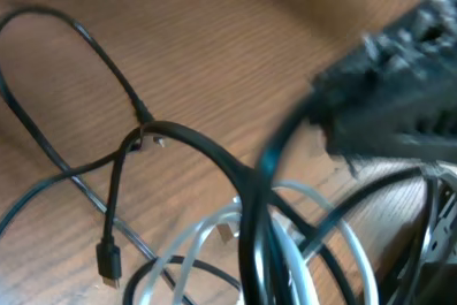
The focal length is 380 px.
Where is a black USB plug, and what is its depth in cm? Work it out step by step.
Pixel: (107, 251)
Edges: (108, 238), (108, 284)
Size in pixels = 284 − 238 = 46 px
Real size ≈ 3.1 cm
Distance from the camera = focal length × real size ÷ size in pixels = 380 × 3.1 ÷ 46 = 25.6 cm
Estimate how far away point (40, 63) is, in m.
0.233
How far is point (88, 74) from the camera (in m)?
0.250
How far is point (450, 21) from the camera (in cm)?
7.6
